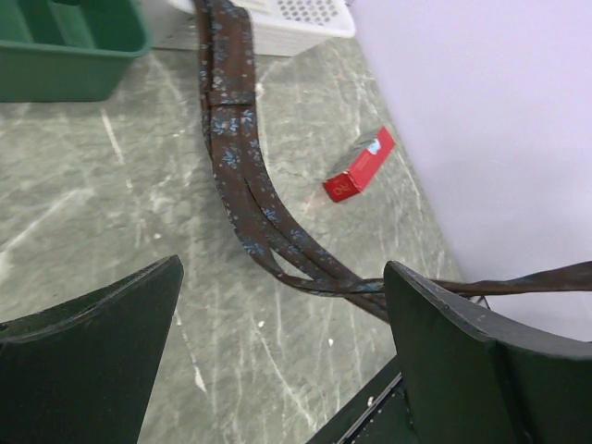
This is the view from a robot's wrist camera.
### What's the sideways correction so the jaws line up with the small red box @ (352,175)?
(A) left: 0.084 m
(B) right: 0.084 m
(B)

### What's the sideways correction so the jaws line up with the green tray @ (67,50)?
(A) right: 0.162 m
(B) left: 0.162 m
(B)

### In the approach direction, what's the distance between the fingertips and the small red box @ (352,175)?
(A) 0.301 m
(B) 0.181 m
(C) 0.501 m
(A)

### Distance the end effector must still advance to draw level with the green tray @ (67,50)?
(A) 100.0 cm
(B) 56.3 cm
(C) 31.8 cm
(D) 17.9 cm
(D)

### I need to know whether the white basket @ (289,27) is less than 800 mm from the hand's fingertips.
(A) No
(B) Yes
(B)

